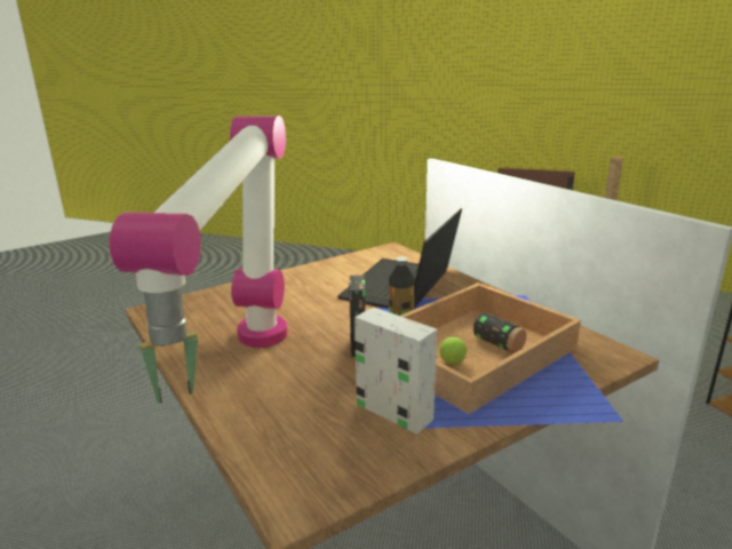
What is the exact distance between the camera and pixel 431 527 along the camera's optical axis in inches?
78.22

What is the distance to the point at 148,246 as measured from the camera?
84.2cm

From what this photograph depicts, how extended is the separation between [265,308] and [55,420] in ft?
5.733

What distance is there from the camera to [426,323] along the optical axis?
1457 mm

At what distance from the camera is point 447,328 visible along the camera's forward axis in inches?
58.52

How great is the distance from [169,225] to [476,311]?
964 mm

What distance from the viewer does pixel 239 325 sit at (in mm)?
1443

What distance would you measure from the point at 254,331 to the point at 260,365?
116 millimetres

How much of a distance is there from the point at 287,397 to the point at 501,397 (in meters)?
0.453

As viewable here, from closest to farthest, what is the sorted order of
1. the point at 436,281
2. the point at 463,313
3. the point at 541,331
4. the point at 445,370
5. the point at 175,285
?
the point at 175,285 → the point at 445,370 → the point at 541,331 → the point at 463,313 → the point at 436,281

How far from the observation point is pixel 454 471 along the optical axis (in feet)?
3.404

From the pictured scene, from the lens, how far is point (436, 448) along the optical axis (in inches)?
41.76

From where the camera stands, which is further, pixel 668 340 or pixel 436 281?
pixel 436 281

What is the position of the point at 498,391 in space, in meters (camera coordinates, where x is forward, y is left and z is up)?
(1.209, -0.277, -0.247)

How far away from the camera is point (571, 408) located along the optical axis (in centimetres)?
117.5

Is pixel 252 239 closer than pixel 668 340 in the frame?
Yes

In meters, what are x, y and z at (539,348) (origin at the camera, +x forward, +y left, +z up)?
(1.274, -0.381, -0.163)

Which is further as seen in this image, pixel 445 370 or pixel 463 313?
pixel 463 313

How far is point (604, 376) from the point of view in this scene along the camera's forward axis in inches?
50.55

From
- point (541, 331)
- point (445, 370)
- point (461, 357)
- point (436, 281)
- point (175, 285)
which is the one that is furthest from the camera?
point (436, 281)

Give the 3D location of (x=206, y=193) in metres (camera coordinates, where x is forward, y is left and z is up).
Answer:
(1.002, 0.287, 0.145)

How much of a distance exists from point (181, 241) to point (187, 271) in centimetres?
5.2

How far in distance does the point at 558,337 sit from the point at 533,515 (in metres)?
1.024
